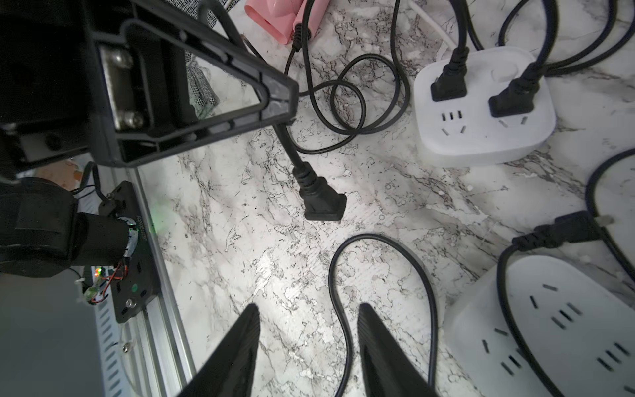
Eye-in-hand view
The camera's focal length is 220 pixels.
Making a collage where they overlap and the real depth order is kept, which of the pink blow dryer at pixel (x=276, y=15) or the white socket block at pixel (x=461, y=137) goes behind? The pink blow dryer
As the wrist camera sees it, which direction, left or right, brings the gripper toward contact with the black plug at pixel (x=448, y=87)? Right
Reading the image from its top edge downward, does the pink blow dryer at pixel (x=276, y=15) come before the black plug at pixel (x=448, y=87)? Yes
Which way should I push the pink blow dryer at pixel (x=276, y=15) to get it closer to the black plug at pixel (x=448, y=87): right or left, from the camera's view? Right
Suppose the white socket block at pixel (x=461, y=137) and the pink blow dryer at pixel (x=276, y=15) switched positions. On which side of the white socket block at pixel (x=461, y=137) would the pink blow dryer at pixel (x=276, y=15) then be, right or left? Right
